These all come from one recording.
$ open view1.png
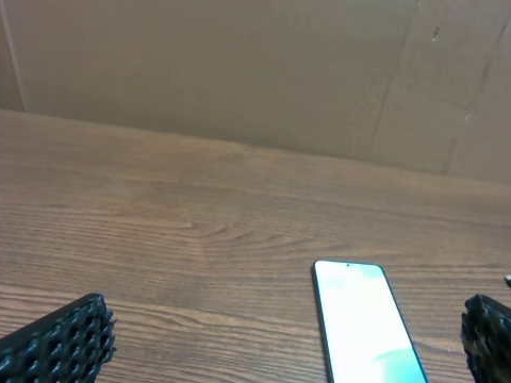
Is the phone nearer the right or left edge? Right
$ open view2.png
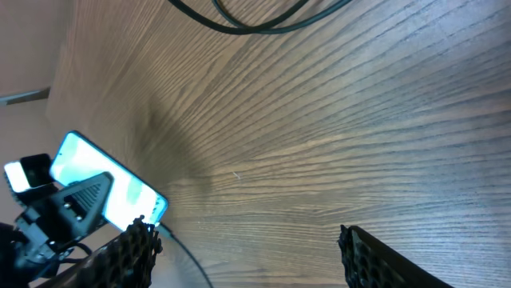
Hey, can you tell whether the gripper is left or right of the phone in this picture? Right
